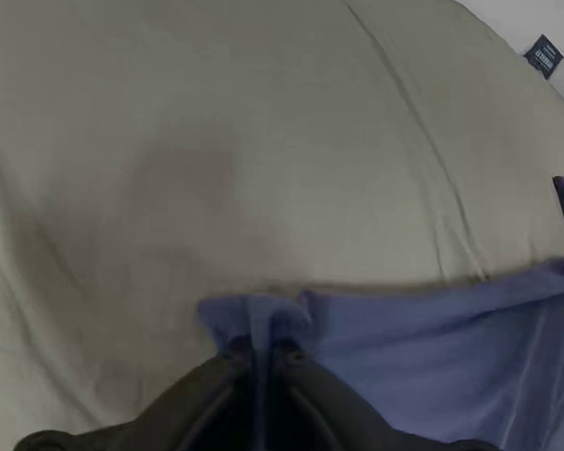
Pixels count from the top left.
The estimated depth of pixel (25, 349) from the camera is 81 mm.
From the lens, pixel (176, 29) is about 168 mm away.
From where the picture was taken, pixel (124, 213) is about 116 mm away.
